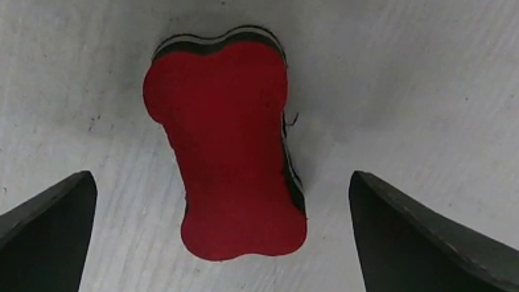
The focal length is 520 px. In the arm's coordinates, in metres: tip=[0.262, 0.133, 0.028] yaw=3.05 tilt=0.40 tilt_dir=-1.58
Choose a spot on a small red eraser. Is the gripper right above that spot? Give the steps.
Small red eraser: at (226, 144)
Where the gripper would land: (220, 185)
Offset right in the image ~ 0.002 m
Offset up in the image ~ 0.016 m
Image right, in the arm's axes = (cos(yaw), sin(yaw)) = (cos(3.05), sin(3.05)) = (-0.996, 0.091)
Image up, in the arm's axes = (-sin(yaw), cos(yaw)) = (-0.091, -0.996)
Move = offset right * image right + offset up * image up = 0.002 * (-0.996, 0.091) + 0.016 * (-0.091, -0.996) = (-0.003, -0.016) m
Target = tip + move = (0.262, 0.133) + (-0.003, -0.016) = (0.259, 0.117) m
Length of the move = sqrt((-0.003)**2 + (-0.016)**2) = 0.016 m
Lined up (within 0.02 m)? 0.016 < 0.02, so yes
